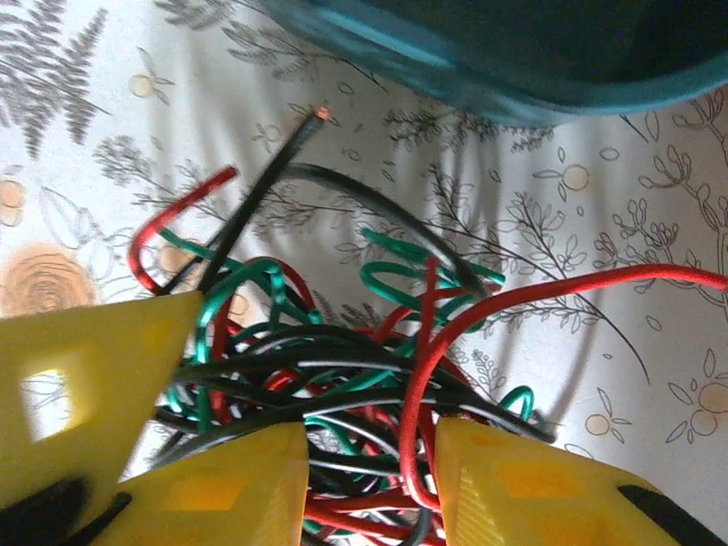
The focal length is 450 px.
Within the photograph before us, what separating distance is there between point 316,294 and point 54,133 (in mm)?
117

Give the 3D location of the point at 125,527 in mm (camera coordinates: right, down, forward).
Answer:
(-31, 33, 56)

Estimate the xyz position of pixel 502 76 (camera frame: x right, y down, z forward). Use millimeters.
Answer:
(28, -41, 93)

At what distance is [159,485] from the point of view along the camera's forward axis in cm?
6.6

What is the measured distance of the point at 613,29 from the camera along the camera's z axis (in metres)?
0.15

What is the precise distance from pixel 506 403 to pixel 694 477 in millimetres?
73

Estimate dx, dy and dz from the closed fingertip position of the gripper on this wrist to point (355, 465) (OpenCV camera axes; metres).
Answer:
(-0.004, 0.010, 0.010)

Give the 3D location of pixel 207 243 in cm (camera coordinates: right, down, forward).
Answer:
(-5.9, -1.1, 16.3)

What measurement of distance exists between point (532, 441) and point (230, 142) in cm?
13.9

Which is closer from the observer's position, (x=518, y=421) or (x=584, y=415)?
(x=518, y=421)

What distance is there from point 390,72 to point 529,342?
0.11 metres

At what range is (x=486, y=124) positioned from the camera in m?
0.15

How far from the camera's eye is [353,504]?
110 mm

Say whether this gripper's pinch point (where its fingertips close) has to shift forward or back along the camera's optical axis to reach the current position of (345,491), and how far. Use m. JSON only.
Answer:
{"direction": "forward", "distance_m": 0.020}

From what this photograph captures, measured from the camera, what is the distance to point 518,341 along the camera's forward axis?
16.0cm

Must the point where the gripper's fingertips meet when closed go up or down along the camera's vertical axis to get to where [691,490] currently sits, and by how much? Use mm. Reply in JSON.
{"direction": "down", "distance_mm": 44}

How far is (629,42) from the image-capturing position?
0.15 meters

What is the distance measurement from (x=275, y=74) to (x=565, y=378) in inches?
5.95

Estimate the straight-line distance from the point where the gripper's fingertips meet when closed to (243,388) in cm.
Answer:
3.2

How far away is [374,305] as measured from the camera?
16.2 centimetres

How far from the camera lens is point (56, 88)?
16.4cm

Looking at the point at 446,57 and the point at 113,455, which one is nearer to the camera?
the point at 113,455

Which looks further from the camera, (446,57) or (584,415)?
(584,415)

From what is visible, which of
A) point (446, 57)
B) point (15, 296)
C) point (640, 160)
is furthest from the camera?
point (15, 296)

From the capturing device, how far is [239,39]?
15.8cm

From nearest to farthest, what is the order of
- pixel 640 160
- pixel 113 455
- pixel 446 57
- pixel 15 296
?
pixel 113 455 → pixel 446 57 → pixel 640 160 → pixel 15 296

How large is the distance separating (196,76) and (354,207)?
0.07 m
